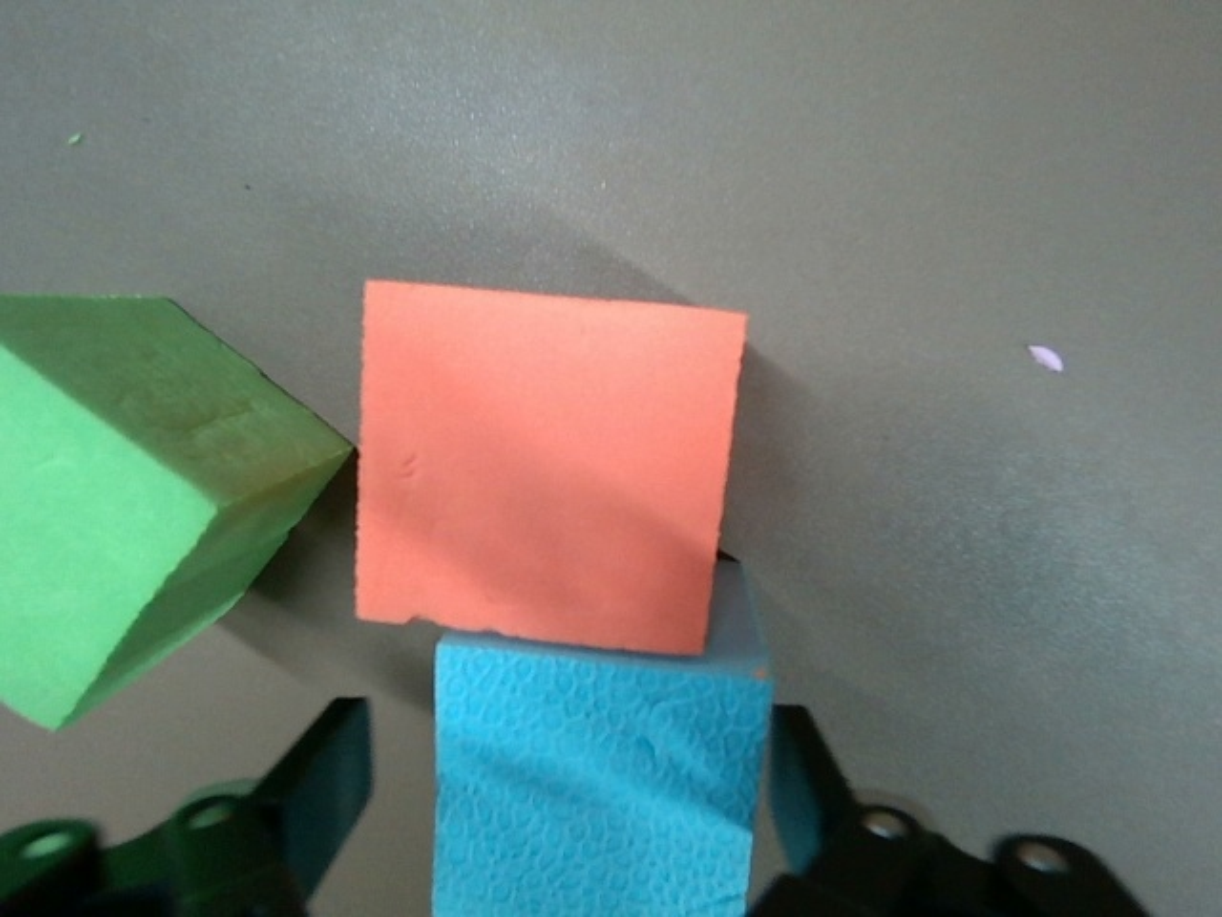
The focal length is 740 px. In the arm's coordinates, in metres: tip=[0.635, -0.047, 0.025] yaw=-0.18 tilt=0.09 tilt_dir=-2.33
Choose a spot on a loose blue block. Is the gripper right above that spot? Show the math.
Loose blue block: at (602, 772)
Spot straight below the gripper: (570, 746)
Offset right in the picture ≈ 0.009 m
Offset up in the picture ≈ 0.012 m (measured in the arm's xy plane; from this camera angle, the point appears below the landing spot)
Picture right, in the arm's axes = (cos(yaw), sin(yaw)) = (cos(-0.18), sin(-0.18)) = (0.984, -0.179)
Picture up, in the arm's axes = (-sin(yaw), cos(yaw)) = (0.179, 0.984)
Move = offset right × picture right + offset up × picture up = 0.009 × (0.984, -0.179) + 0.012 × (0.179, 0.984) = (0.011, 0.010) m
Goal = tip + move = (0.635, -0.047) + (0.011, 0.010) = (0.646, -0.037) m
Distance to move = √(0.011² + 0.010²) = 0.015 m
Lined up (within 0.02 m)? 0.015 < 0.02, so yes
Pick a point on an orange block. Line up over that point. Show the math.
Orange block: at (543, 467)
Spot straight below the gripper: (570, 746)
Offset right in the picture ≈ 0.001 m
Offset up in the picture ≈ 0.068 m
Picture right, in the arm's axes = (cos(yaw), sin(yaw)) = (cos(-0.18), sin(-0.18)) = (0.984, -0.179)
Picture up, in the arm's axes = (-sin(yaw), cos(yaw)) = (0.179, 0.984)
Move = offset right × picture right + offset up × picture up = 0.001 × (0.984, -0.179) + 0.068 × (0.179, 0.984) = (0.013, 0.067) m
Goal = tip + move = (0.635, -0.047) + (0.013, 0.067) = (0.648, 0.020) m
Distance to move = √(0.013² + 0.067²) = 0.068 m
Lined up before moving (within 0.02 m)? 0.068 ≥ 0.02, so no
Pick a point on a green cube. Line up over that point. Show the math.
Green cube: at (136, 495)
Spot straight below the gripper: (570, 746)
Offset right in the picture ≈ -0.071 m
Offset up in the picture ≈ 0.063 m
Picture right, in the arm's axes = (cos(yaw), sin(yaw)) = (cos(-0.18), sin(-0.18)) = (0.984, -0.179)
Picture up, in the arm's axes = (-sin(yaw), cos(yaw)) = (0.179, 0.984)
Move = offset right × picture right + offset up × picture up = -0.071 × (0.984, -0.179) + 0.063 × (0.179, 0.984) = (-0.059, 0.075) m
Goal = tip + move = (0.635, -0.047) + (-0.059, 0.075) = (0.576, 0.028) m
Distance to move = √((-0.059)² + 0.075²) = 0.095 m
Lined up before moving (within 0.02 m)? 0.095 ≥ 0.02, so no
